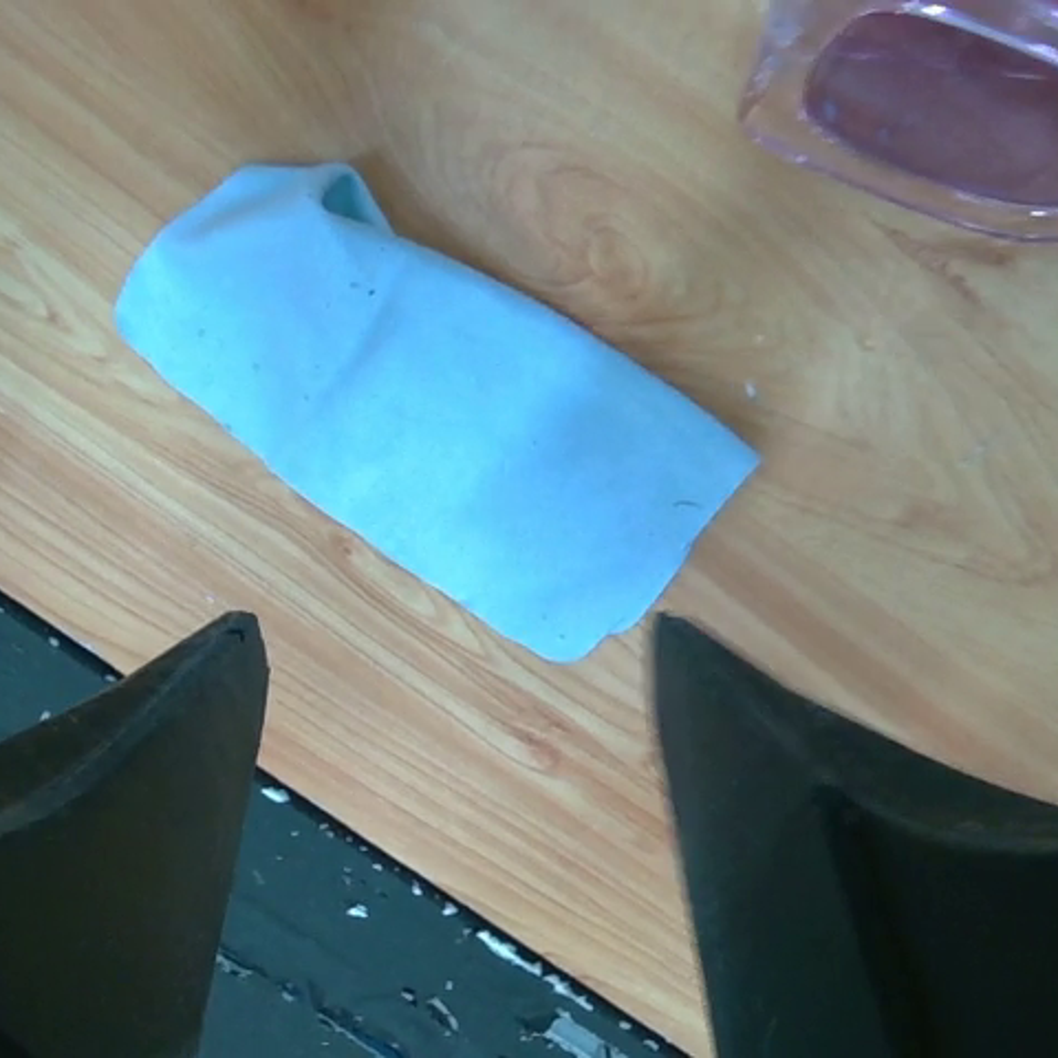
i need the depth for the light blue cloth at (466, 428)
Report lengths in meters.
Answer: 0.209 meters
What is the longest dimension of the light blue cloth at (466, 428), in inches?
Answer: 5.4 inches
